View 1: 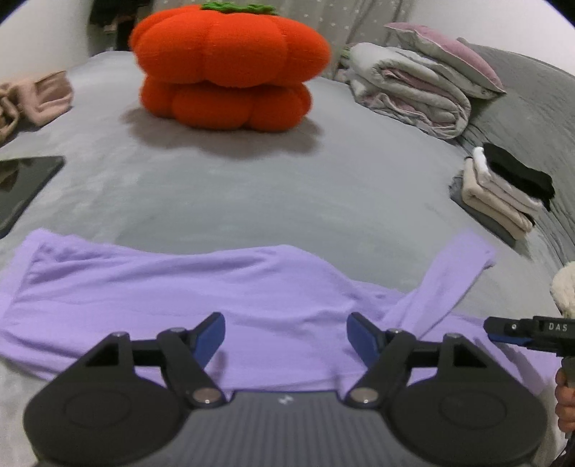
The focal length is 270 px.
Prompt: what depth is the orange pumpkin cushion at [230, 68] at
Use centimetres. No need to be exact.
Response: 31

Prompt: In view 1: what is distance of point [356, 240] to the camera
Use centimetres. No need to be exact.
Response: 32

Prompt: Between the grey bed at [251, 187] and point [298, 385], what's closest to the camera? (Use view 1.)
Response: point [298, 385]

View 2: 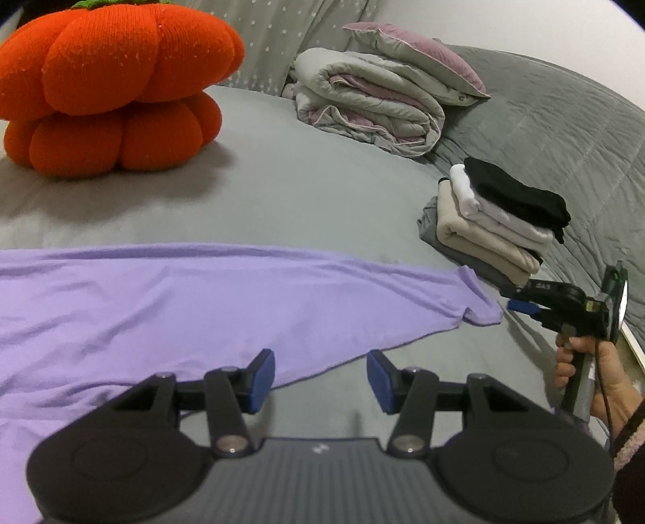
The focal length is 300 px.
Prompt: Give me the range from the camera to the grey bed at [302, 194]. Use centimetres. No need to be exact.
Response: 44

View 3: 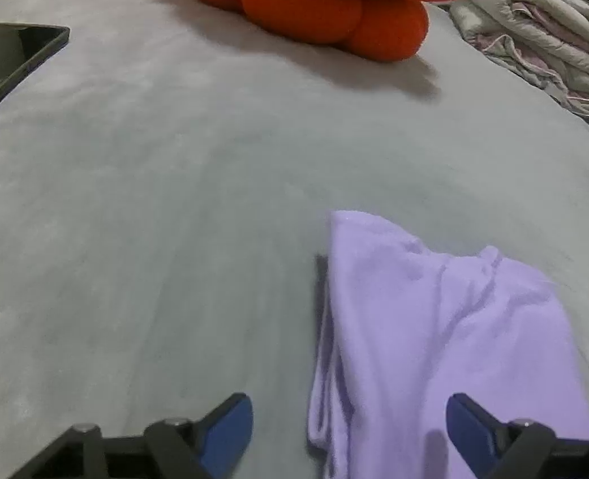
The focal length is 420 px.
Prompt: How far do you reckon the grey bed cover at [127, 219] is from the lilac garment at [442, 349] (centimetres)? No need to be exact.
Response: 17

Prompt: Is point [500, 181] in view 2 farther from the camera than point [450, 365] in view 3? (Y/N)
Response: Y

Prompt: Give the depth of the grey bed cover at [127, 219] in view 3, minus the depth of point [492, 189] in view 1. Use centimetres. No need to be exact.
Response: -23

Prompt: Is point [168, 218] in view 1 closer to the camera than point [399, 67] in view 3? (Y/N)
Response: Y

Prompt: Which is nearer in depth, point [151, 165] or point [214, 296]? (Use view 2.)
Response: point [214, 296]

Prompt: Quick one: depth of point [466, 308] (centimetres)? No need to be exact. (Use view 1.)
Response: 28

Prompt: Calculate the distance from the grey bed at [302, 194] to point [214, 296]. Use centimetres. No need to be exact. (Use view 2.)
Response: 26

